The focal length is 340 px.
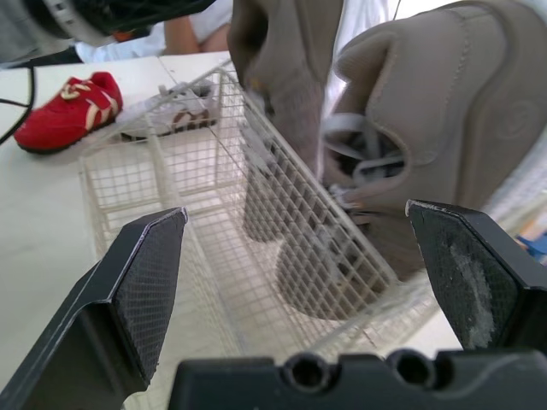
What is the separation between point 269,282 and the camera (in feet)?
1.192

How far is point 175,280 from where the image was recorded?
0.092 m

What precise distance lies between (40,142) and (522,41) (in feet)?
1.689

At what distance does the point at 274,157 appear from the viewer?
10.31 inches

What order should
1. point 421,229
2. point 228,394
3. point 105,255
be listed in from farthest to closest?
1. point 421,229
2. point 105,255
3. point 228,394

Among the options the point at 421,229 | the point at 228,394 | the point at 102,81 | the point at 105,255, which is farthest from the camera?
the point at 102,81

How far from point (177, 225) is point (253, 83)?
7.20 inches

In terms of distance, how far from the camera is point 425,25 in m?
0.110

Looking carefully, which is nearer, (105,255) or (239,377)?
(239,377)

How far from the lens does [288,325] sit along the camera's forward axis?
0.329 meters

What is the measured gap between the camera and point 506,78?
0.361 ft

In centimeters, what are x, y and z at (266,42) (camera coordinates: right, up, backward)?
(-0.5, 10.9, -22.2)

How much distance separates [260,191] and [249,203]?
1.35 inches

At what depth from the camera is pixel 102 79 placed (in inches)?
19.80

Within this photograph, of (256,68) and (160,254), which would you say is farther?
(256,68)

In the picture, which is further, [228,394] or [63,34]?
[63,34]

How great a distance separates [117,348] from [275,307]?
29.1cm

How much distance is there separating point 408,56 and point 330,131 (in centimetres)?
5.6

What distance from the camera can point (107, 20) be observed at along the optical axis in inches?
7.98

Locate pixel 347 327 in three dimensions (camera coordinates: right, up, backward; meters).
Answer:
(0.037, -0.062, -0.166)

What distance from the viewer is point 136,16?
202mm

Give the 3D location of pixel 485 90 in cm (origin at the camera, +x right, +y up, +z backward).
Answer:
(7.2, 3.9, -11.1)
